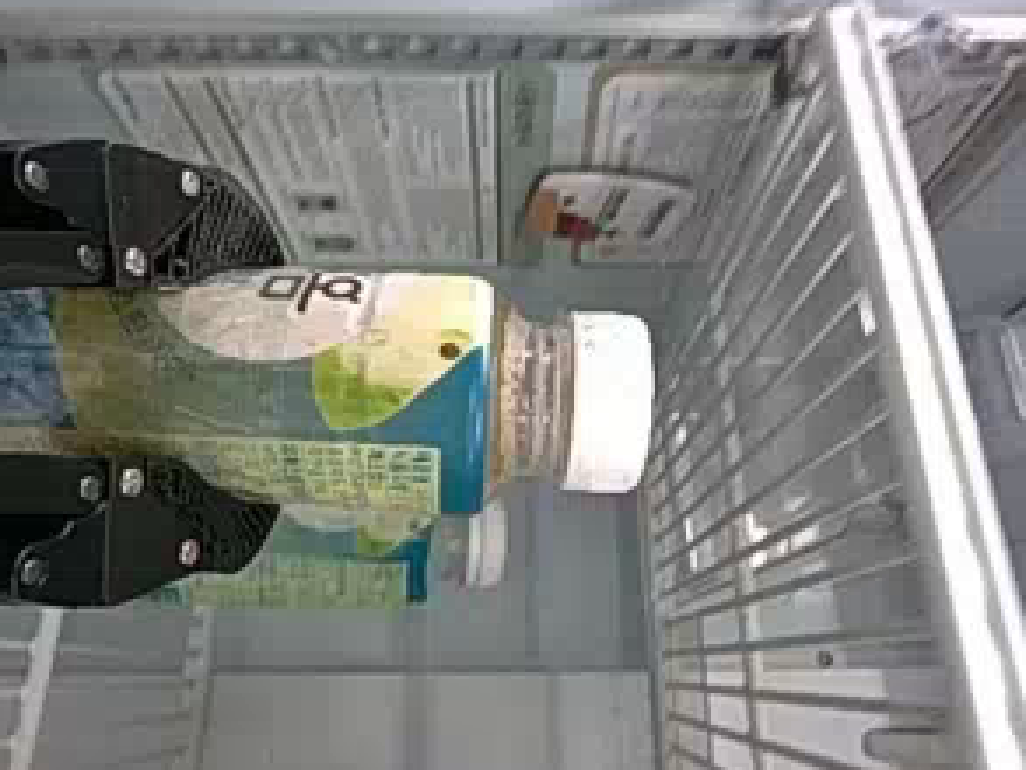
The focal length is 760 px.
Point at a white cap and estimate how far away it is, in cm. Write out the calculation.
Location: (611, 337)
Opposite edges: (606, 492), (614, 317)
Apparent size = √((614 − 606)² + (492 − 317)²) = 175 px
True size ≈ 3.8 cm
Distance = focal length × true size ÷ apparent size = 760 × 3.8 ÷ 175 = 16.5 cm
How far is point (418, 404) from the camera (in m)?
0.150
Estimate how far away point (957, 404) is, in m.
0.162
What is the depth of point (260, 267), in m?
0.177
